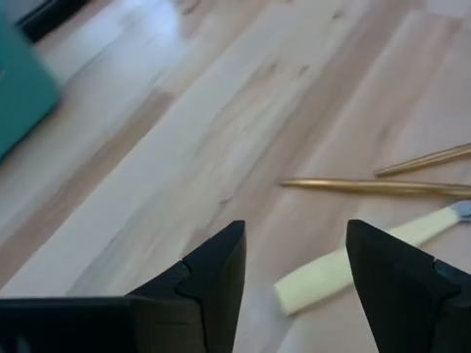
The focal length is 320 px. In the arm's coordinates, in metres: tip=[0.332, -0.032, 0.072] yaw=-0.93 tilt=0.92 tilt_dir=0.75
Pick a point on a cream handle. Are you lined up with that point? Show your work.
Cream handle: pixel (322, 277)
Spot straight below the gripper: (308, 289)
Error right in the picture ≈ 0.008 m
Error up in the picture ≈ 0.006 m
Picture right, in the arm's axes = (cos(yaw), sin(yaw)) = (cos(-0.93), sin(-0.93)) = (0.598, -0.802)
Picture up, in the arm's axes = (-sin(yaw), cos(yaw)) = (0.802, 0.598)
Move = error right · picture right + error up · picture up = 0.008 · (0.598, -0.802) + 0.006 · (0.802, 0.598) = (0.010, -0.003) m
Target = tip + move = (0.332, -0.032) + (0.010, -0.003) = (0.342, -0.035) m
Length of the move = √(0.010² + (-0.003)²) = 0.010 m
Lined up (within 0.02 m)? 0.010 < 0.02, so yes
